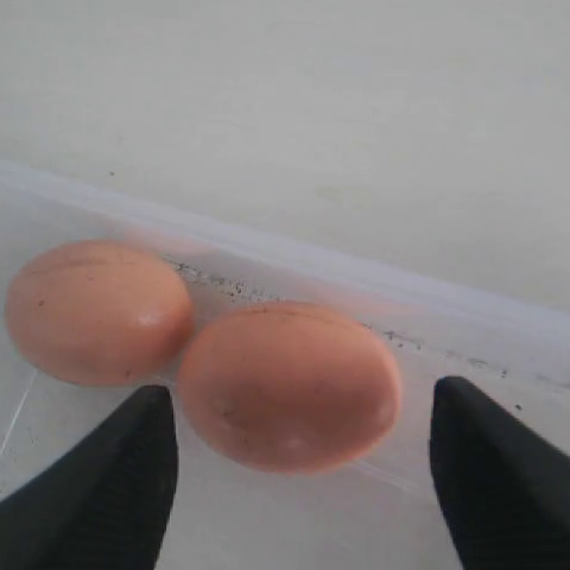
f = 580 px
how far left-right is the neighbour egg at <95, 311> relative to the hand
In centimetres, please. 5.4 cm left or so.
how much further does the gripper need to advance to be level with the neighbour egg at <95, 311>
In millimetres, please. About 42 mm, forward only.
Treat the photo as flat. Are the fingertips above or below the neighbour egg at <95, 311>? In the photo, the fingertips are below the neighbour egg at <95, 311>.
